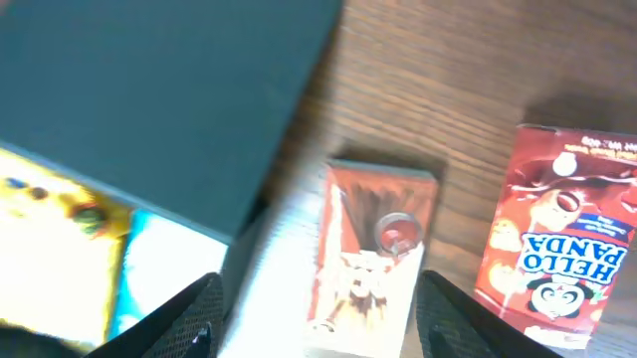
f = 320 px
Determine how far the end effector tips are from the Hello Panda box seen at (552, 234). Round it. about 17cm
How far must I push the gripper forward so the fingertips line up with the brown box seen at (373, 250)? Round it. about 12cm
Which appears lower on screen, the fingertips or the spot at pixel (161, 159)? the fingertips
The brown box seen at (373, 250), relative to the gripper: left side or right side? right
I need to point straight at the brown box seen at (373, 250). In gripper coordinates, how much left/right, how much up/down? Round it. 4cm right / 7cm down
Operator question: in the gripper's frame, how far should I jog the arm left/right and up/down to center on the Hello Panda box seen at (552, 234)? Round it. 14cm right / 4cm down
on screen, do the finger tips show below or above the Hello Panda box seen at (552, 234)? below
